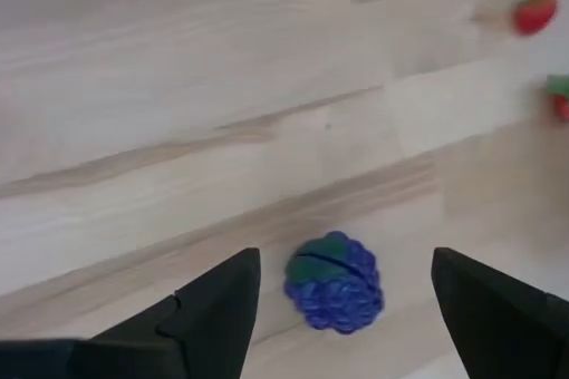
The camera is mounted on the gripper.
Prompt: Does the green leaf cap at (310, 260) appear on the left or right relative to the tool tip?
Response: Left

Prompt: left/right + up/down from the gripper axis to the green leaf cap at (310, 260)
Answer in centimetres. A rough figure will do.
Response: Left by 1 centimeter, then down by 4 centimeters

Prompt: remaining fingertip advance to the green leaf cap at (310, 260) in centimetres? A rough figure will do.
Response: 7 centimeters

